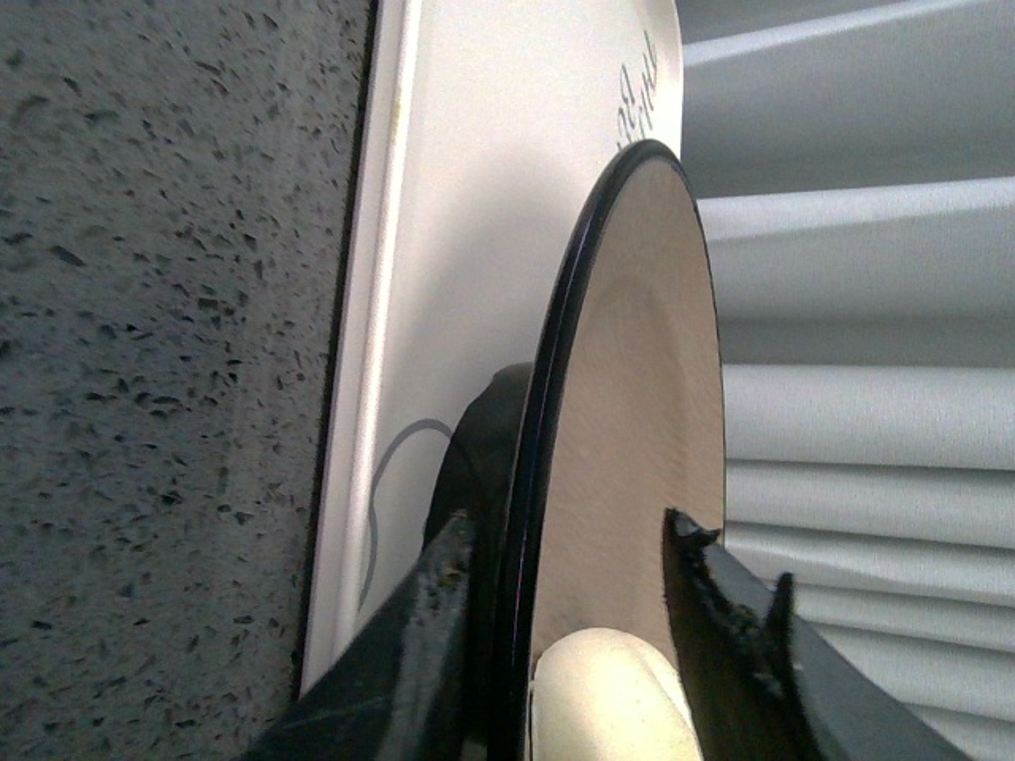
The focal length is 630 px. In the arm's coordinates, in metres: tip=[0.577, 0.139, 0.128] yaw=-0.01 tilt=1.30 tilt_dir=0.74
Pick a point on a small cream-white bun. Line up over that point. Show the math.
Small cream-white bun: pixel (608, 693)
Where the gripper would land: (362, 524)
Offset right in the image ≈ 0.030 m
Offset up in the image ≈ -0.032 m
Image right, in the arm's axes = (cos(yaw), sin(yaw)) = (cos(-0.01), sin(-0.01)) = (1.000, -0.010)
Image up, in the arm's axes = (-sin(yaw), cos(yaw)) = (0.010, 1.000)
Move = offset right × image right + offset up × image up = 0.030 × (1.000, -0.010) + (-0.032) × (0.010, 1.000) = (0.030, -0.032) m
New position = tip + move = (0.577, 0.139) + (0.030, -0.032) = (0.607, 0.107) m
Distance to move = √(0.030² + (-0.032)²) = 0.044 m
Already lined up (within 0.02 m)? 0.044 ≥ 0.02, so no
